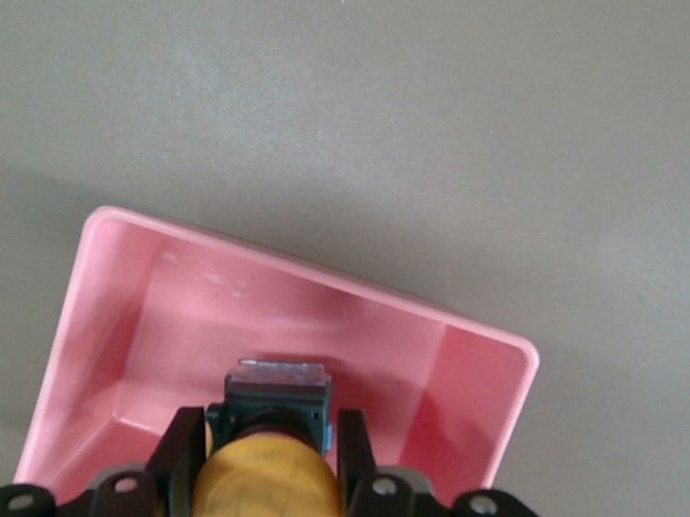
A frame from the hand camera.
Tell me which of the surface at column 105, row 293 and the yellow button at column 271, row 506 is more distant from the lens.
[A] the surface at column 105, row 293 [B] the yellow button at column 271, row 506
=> A
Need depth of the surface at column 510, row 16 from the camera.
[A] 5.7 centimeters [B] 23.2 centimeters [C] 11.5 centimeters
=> B
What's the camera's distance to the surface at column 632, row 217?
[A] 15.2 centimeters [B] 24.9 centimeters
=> B
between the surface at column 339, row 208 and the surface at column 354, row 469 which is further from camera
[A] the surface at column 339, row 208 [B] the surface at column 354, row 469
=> A
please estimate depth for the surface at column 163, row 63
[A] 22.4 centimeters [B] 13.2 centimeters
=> A
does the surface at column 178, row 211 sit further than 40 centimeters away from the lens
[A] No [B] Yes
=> A
